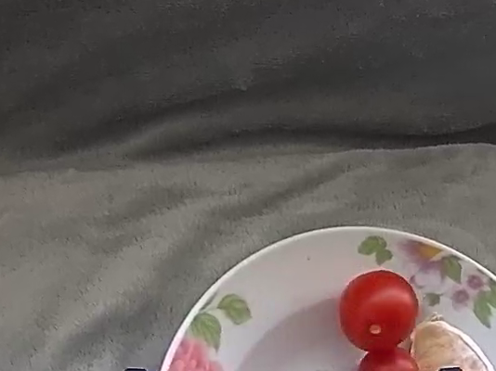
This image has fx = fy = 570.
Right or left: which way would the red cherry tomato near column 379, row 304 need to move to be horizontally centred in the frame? left
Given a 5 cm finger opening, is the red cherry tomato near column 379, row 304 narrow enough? yes
